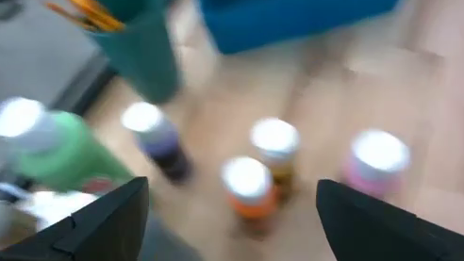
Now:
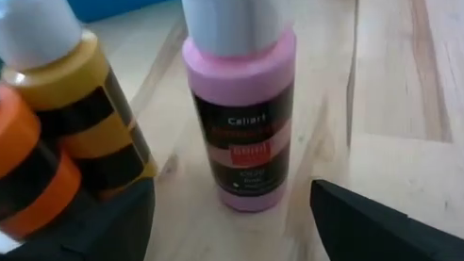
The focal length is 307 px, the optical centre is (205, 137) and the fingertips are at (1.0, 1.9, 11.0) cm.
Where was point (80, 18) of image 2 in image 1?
[221, 50]
